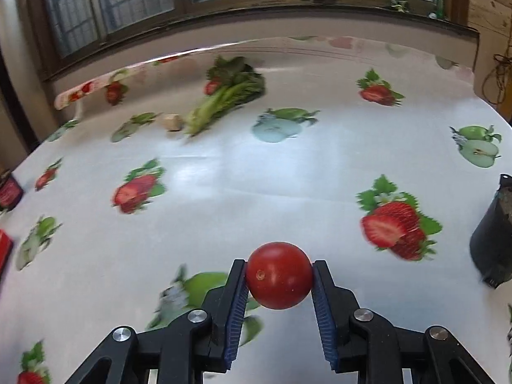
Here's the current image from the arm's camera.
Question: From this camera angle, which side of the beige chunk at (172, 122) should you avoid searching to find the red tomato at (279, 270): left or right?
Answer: left

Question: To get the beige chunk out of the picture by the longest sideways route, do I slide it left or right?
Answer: right

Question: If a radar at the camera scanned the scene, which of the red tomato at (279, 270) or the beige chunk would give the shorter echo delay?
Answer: the red tomato

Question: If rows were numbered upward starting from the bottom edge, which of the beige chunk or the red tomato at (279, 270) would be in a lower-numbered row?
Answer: the red tomato

